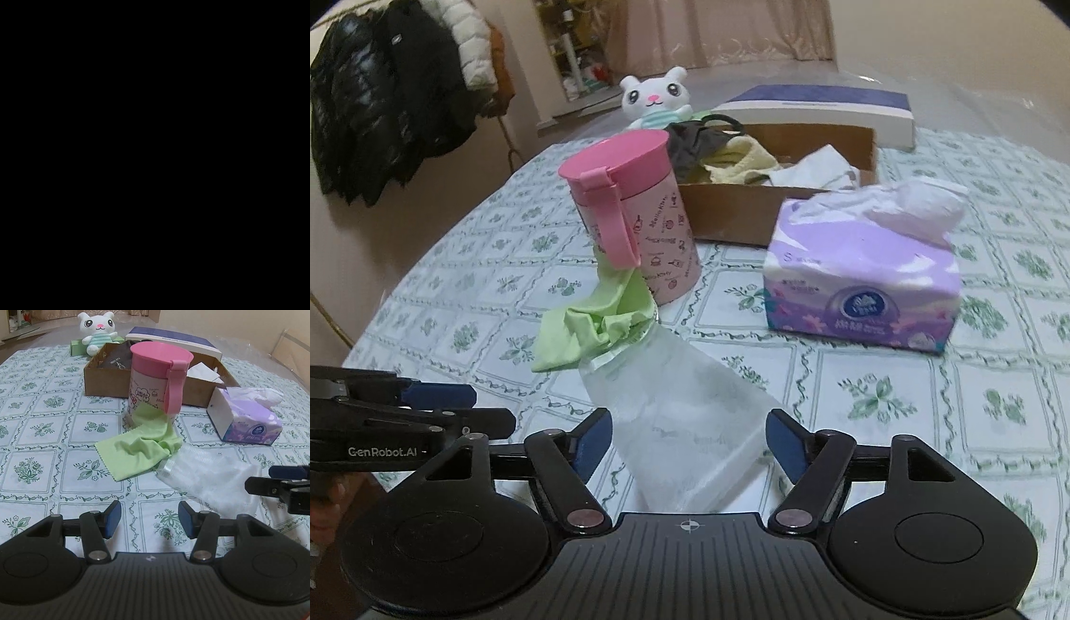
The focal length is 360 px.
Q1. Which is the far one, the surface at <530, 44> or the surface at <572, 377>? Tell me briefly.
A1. I think the surface at <530, 44>.

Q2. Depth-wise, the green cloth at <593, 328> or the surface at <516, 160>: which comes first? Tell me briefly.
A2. The green cloth at <593, 328> is nearer the lens.

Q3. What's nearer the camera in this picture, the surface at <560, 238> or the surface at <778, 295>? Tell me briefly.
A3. Should be the surface at <778, 295>.

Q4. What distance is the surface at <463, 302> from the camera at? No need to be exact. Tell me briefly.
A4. It's roughly 0.40 m from the lens.

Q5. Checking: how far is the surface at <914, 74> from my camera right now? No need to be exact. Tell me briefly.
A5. Around 0.86 m.

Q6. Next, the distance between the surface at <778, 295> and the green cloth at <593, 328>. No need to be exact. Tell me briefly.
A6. Roughly 0.14 m in a straight line.

